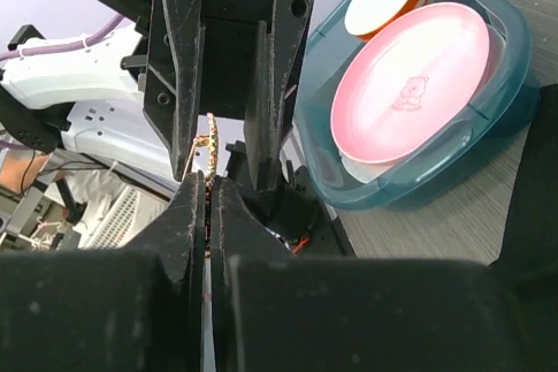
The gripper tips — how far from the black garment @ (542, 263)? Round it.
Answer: Approx. 30 cm
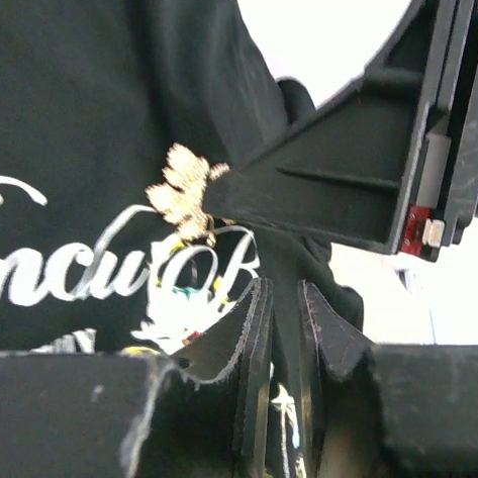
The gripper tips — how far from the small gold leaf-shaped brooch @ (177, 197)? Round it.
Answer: Approx. 7 cm
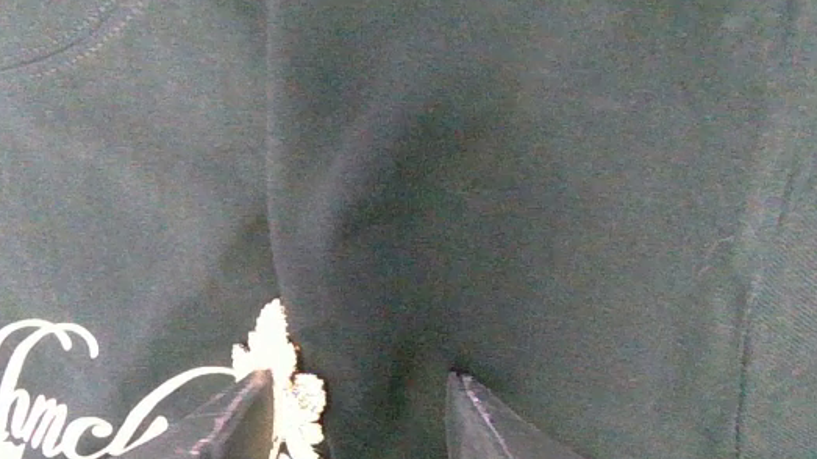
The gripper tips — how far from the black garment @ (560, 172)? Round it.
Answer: Approx. 7 cm
